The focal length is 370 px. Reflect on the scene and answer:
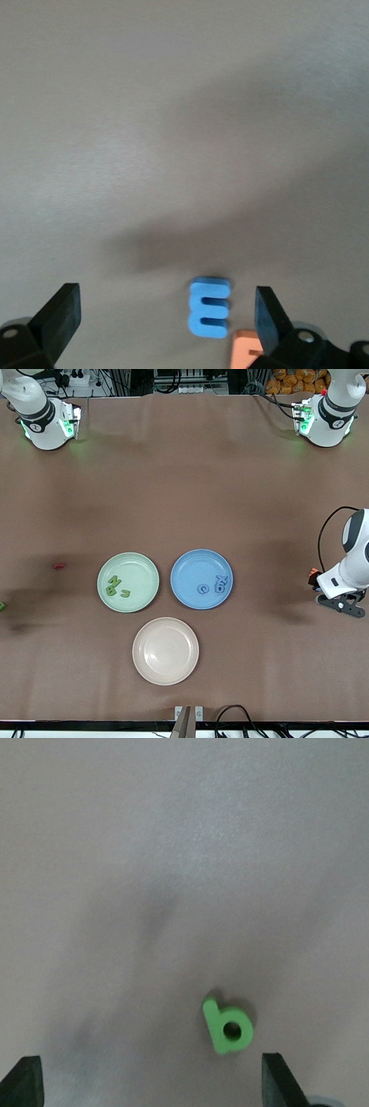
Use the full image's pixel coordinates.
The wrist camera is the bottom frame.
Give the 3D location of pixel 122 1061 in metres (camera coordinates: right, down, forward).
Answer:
(-0.038, 0.083, 0.222)

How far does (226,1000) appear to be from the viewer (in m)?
0.217

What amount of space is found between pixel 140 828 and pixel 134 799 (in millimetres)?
16

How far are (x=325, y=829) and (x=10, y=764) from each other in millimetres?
181

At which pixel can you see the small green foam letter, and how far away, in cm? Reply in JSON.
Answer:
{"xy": [228, 1024], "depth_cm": 21.8}

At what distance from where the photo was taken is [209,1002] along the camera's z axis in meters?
0.211

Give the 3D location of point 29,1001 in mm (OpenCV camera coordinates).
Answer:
(-93, 47, 221)

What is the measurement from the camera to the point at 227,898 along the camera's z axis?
21.2cm

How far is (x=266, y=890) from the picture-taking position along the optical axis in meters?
0.211

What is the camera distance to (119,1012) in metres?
0.219

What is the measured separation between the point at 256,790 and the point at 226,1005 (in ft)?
0.403

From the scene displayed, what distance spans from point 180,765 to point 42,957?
5.34 inches

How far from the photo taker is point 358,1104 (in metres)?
0.220

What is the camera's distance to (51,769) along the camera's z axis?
209 mm

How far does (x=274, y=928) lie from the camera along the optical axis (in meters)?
0.213
